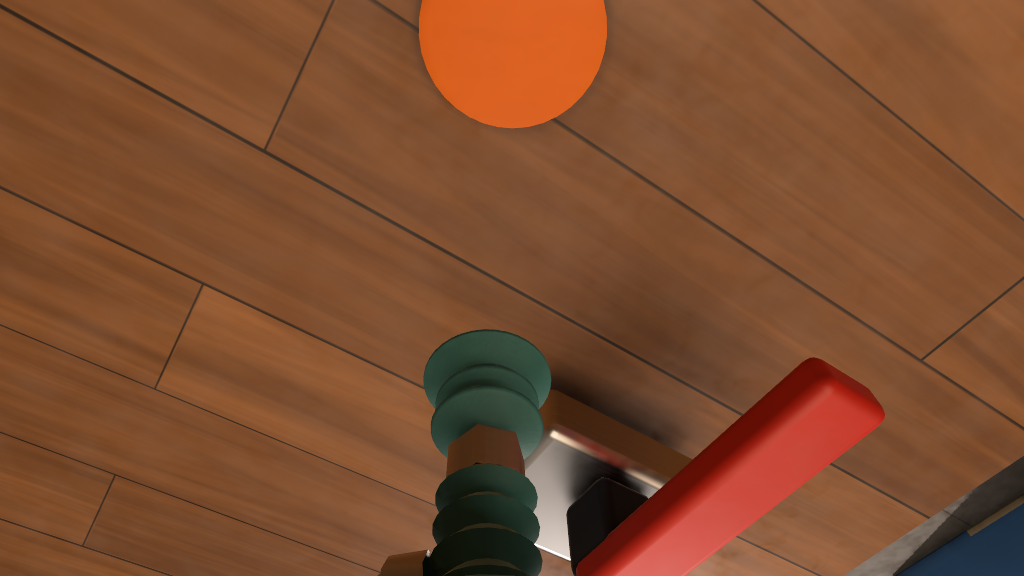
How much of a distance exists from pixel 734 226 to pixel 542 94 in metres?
0.166

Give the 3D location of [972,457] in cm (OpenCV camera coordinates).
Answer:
(41.0, 15.1, 56.1)

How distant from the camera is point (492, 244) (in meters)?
0.447

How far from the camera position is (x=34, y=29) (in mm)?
371

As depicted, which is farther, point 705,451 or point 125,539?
point 125,539

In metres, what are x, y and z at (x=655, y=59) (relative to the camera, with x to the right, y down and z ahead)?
(0.087, -0.138, 0.382)

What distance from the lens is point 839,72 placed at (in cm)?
38.6

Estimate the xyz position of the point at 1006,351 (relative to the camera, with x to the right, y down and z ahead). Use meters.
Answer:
(0.392, 0.050, 0.499)

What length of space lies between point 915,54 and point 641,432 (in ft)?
1.111

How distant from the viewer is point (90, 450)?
55.2 centimetres

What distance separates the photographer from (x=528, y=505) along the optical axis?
9.8 centimetres

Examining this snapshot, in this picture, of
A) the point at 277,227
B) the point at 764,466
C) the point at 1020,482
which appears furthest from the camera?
the point at 1020,482

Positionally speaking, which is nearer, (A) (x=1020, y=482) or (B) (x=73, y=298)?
(B) (x=73, y=298)

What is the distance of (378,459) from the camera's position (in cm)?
55.9

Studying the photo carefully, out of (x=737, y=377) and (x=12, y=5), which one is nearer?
(x=12, y=5)

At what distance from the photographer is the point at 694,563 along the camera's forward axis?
39.3cm

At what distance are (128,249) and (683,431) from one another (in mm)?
457

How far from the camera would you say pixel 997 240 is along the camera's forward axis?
0.447m

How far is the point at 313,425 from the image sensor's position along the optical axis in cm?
53.8

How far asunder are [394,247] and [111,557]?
0.472 meters

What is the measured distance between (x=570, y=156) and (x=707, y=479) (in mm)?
216

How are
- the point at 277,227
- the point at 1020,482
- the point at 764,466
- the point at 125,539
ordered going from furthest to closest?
the point at 1020,482 > the point at 125,539 > the point at 277,227 > the point at 764,466

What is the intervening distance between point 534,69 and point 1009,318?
16.23 inches
